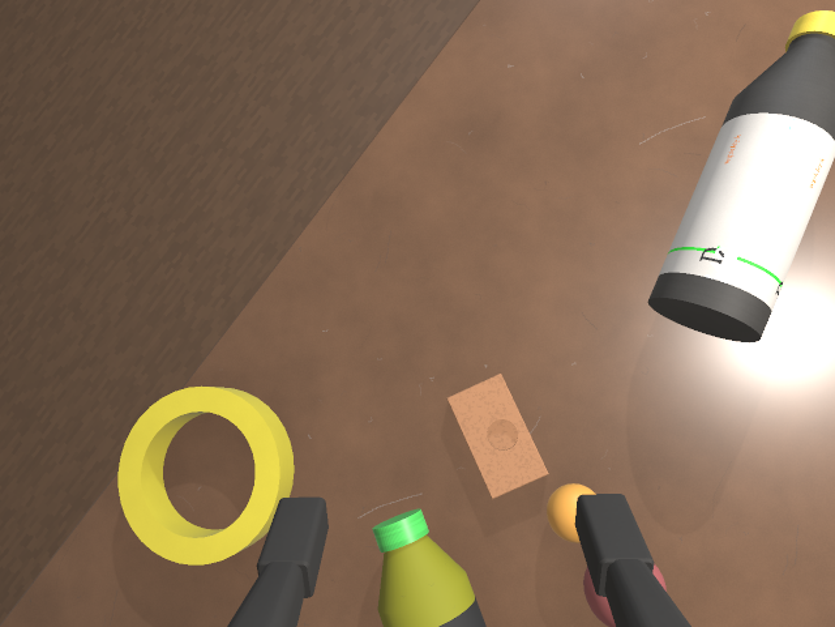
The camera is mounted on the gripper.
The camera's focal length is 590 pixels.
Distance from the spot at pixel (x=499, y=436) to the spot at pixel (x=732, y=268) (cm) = 16
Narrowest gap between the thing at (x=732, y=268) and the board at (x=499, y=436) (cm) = 9
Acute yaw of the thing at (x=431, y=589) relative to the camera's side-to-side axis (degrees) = 69
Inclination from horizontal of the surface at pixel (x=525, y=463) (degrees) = 0
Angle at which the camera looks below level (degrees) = 78
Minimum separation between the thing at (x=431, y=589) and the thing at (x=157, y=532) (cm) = 6
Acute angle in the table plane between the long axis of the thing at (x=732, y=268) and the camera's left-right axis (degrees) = 65
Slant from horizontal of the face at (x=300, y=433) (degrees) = 0
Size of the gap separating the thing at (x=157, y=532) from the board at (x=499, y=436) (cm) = 11
